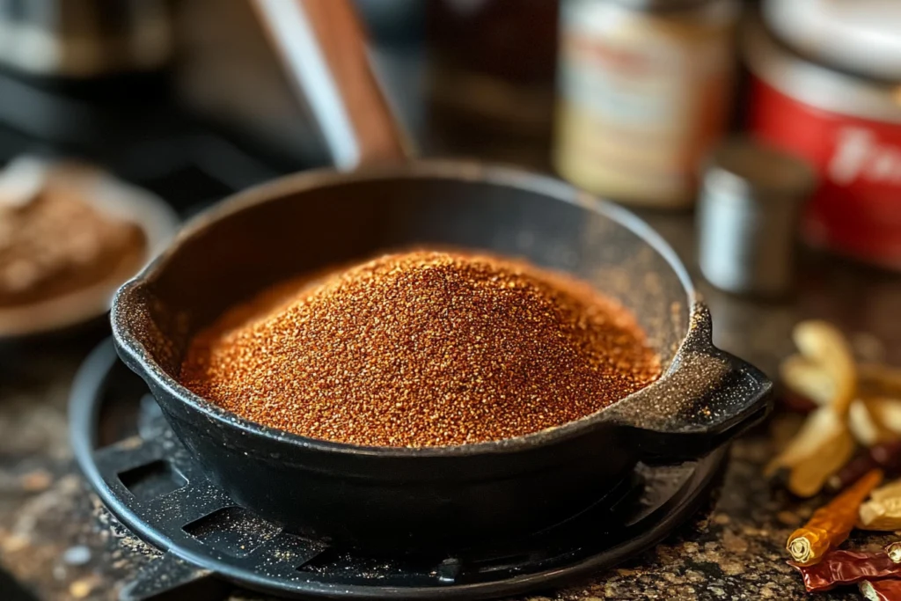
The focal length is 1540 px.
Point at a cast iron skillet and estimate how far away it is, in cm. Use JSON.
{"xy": [433, 473], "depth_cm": 38.1}
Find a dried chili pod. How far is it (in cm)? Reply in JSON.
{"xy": [831, 523], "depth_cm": 44.0}
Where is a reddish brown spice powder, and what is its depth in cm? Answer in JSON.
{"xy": [422, 352], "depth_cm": 41.6}
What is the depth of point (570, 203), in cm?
50.3
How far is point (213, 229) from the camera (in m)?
0.479
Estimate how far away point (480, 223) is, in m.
0.526
